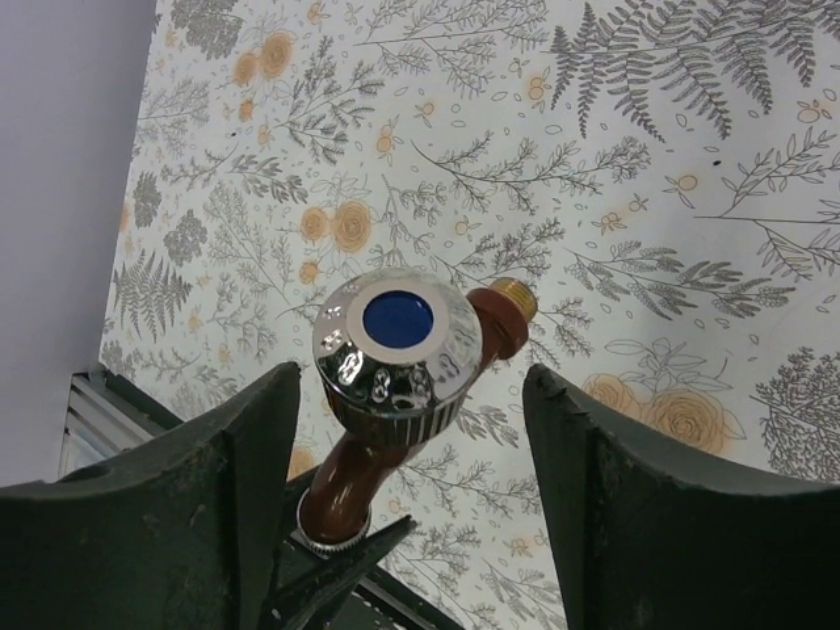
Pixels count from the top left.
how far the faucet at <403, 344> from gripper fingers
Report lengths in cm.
Roughly 2.3 cm.
